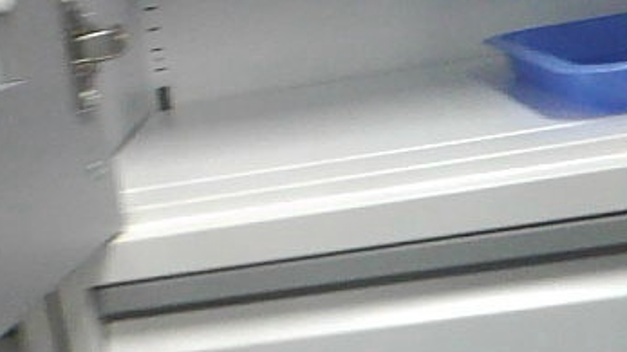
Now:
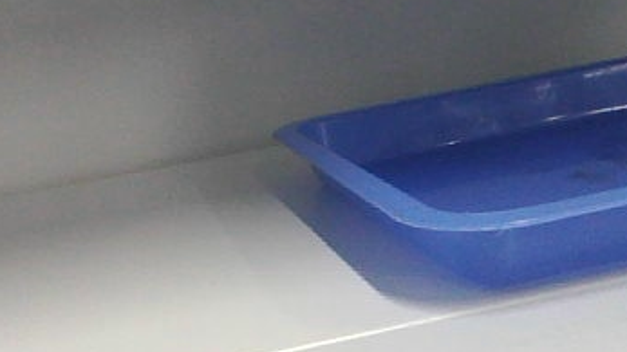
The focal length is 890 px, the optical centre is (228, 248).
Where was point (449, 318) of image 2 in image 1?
[580, 123]
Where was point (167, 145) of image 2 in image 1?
[402, 56]
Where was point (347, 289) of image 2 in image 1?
[524, 116]
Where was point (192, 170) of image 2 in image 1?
[421, 71]
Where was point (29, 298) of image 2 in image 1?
[329, 128]
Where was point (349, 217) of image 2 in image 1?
[531, 88]
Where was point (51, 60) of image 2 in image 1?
out of view
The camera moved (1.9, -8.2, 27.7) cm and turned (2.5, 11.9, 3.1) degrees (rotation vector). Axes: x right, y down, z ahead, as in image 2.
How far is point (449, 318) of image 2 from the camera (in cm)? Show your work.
Match in image 1: (580, 123)
Lens distortion: small
With the camera's turn undone = (580, 123) rotated by (-2.5, -11.9, -3.1) degrees = (373, 155)
Disparity in y = 155 - 318 = -163 px
Pixels from centre = 155 - 248 = -93 px
Depth = (focal length · move down - pixels from centre · move ahead) / disparity = (890 · (-8.2) - (-93) · 27.7) / (-163) = (-7298 - (-2576.1)) / (-163) = -4721.9 / (-163) = 29.0 cm
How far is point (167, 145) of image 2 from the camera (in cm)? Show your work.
Match in image 1: (402, 56)
Lens distortion: small
With the camera's turn undone = (402, 56) rotated by (-2.5, -11.9, -3.1) degrees = (205, 95)
Disparity in y = 95 - 145 = -50 px
Pixels from centre = 95 - 248 = -153 px
Depth = (focal length · move down - pixels from centre · move ahead) / disparity = (890 · (-8.2) - (-153) · 27.7) / (-50) = (-7298 - (-4238.1)) / (-50) = -3059.9 / (-50) = 61.2 cm
